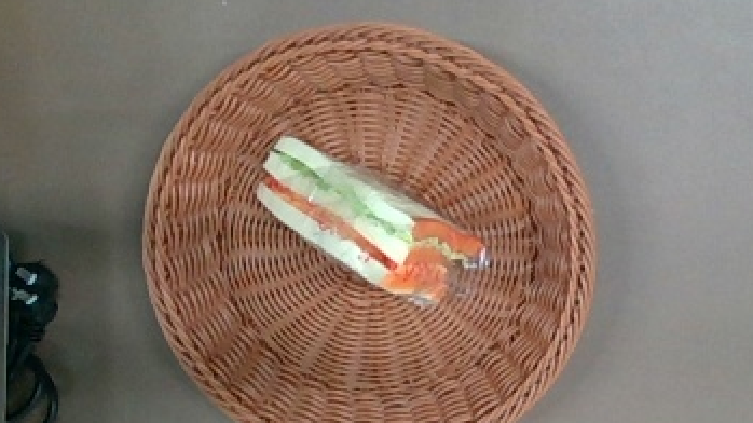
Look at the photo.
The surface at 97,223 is 0cm above the table.
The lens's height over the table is 58cm.
